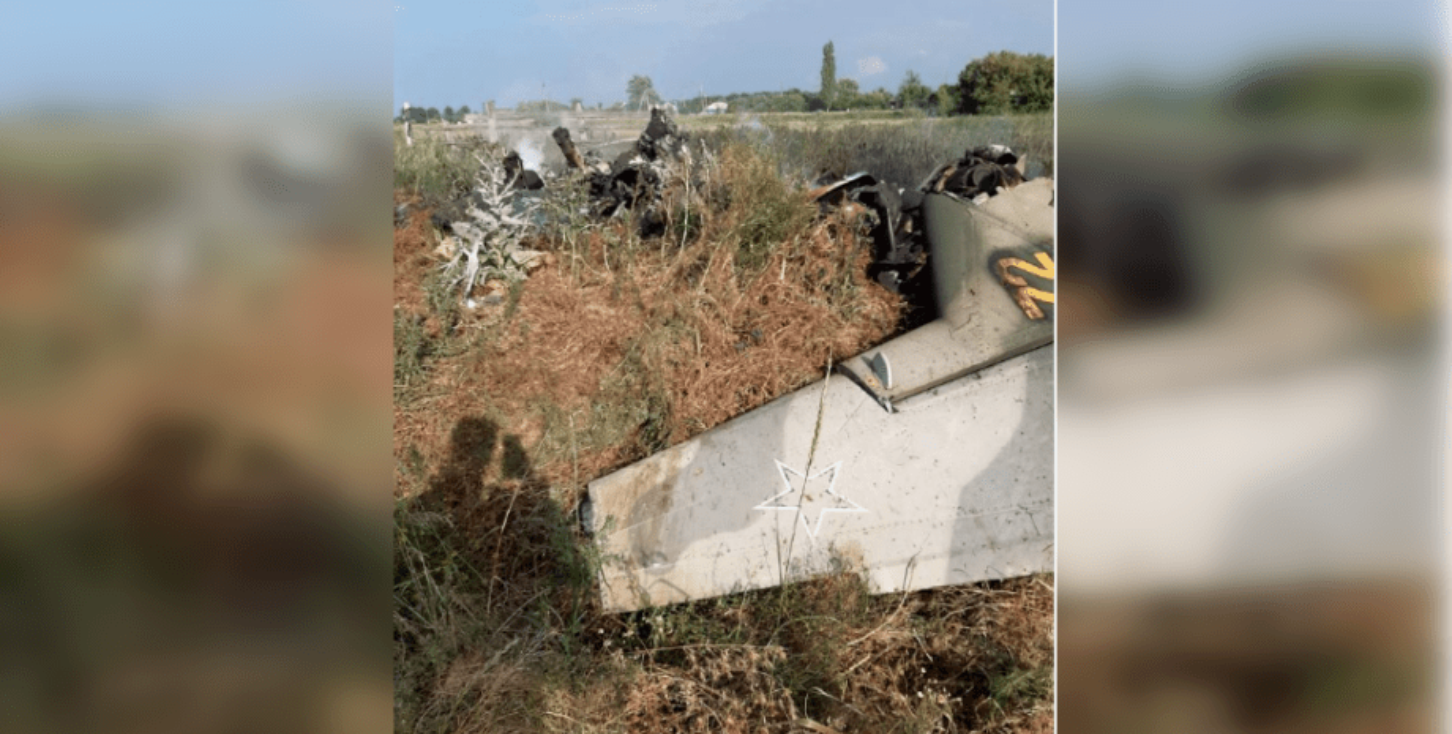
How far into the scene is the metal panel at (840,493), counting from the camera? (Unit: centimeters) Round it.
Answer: 424 cm
